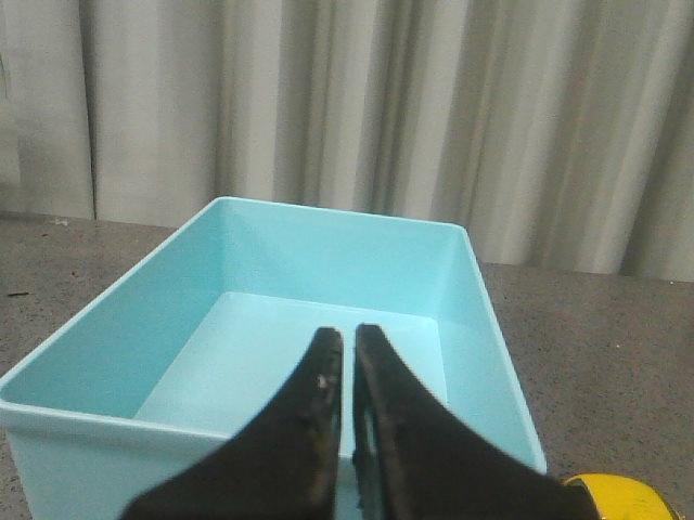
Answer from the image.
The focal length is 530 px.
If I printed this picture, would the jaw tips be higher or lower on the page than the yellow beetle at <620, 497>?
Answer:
higher
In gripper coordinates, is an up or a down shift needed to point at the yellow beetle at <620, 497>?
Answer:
down
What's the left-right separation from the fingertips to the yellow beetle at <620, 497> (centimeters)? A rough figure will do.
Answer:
right 15
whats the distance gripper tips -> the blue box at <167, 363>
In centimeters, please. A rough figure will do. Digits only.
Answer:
32
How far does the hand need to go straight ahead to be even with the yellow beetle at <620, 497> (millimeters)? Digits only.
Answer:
127
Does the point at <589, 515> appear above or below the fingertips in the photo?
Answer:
below
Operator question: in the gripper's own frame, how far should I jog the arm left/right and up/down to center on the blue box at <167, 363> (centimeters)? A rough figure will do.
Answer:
left 13; down 16
